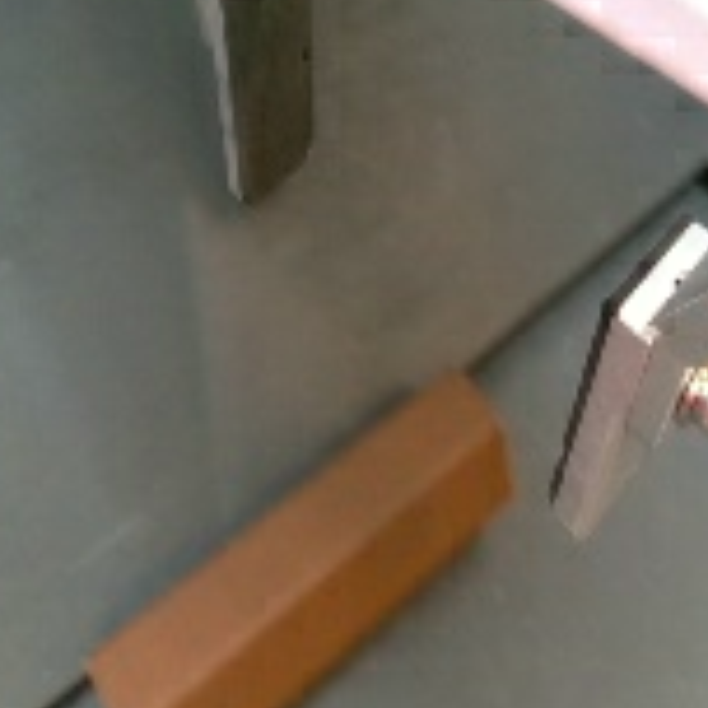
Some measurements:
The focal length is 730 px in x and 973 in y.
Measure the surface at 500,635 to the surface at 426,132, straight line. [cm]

10.1 centimeters

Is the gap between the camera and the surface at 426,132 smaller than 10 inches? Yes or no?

yes

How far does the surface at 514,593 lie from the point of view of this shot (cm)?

18.3 centimeters

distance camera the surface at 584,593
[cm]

18.4 centimeters

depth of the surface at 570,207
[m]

0.228 meters

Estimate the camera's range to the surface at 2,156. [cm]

15.3 centimeters

